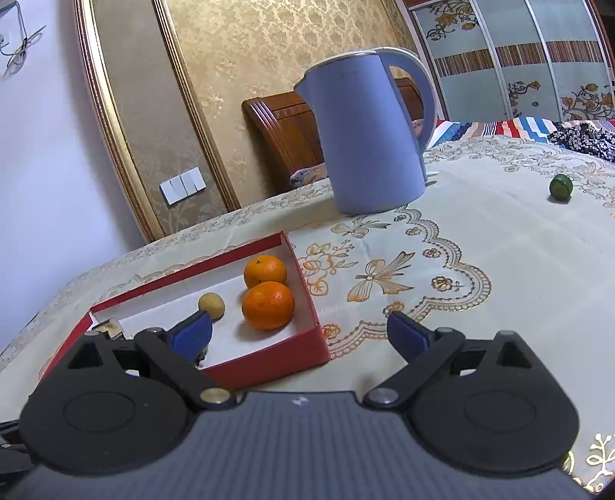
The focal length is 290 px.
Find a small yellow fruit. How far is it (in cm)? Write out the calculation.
Pixel: (212, 299)
Endpoints: (200, 297), (224, 313)
Size in the image = √((224 − 200)² + (313 − 297)²) = 29 px
Physical size ≈ 2.9 cm
Depth = focal length × physical size / size in the image = 290 × 2.9 / 29 = 29.0 cm
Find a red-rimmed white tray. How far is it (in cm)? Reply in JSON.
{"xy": [244, 356], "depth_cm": 16.8}
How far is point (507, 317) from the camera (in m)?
0.15
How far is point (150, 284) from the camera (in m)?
0.34
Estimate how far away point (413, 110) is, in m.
2.00
